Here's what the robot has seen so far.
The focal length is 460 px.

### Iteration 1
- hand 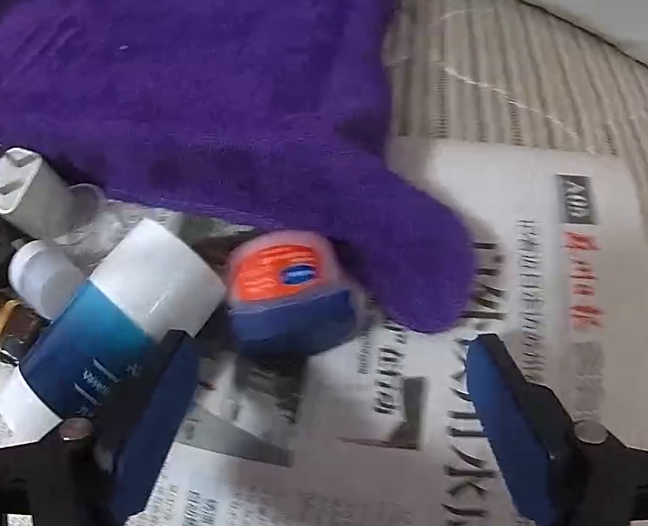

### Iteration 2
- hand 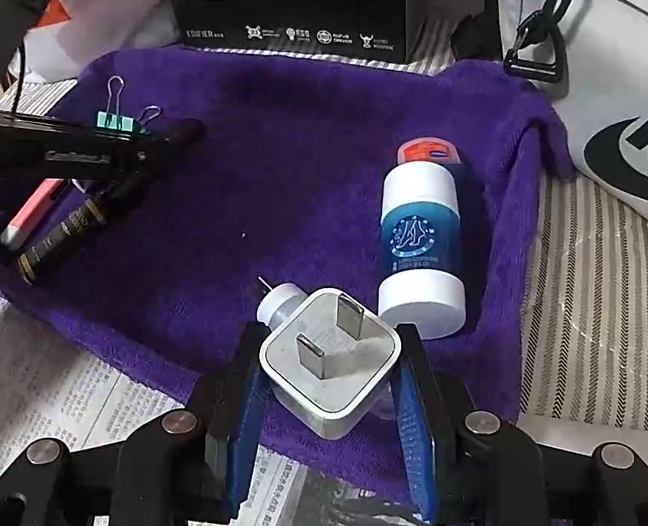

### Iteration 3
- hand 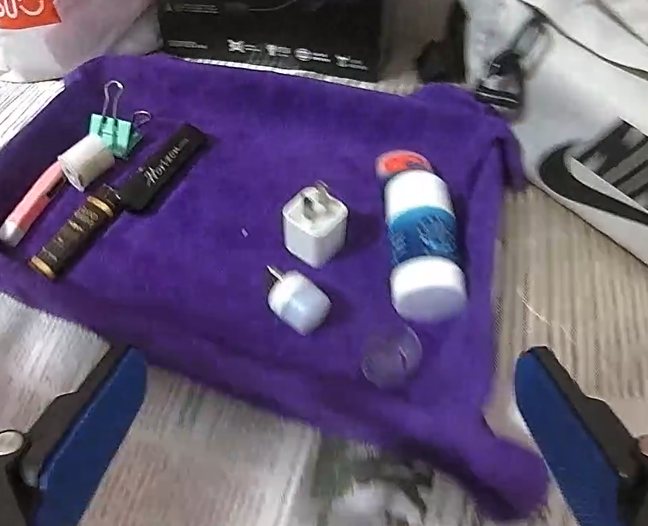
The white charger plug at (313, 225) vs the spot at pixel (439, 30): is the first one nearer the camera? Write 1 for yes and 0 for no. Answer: 1
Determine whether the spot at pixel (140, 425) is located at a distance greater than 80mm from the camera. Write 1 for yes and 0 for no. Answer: 1
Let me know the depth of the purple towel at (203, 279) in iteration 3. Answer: 247mm
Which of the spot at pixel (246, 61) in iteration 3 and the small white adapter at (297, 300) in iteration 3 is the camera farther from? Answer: the spot at pixel (246, 61) in iteration 3
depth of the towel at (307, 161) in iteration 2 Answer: 262mm
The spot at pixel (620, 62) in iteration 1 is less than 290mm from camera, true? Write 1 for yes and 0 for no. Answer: 1
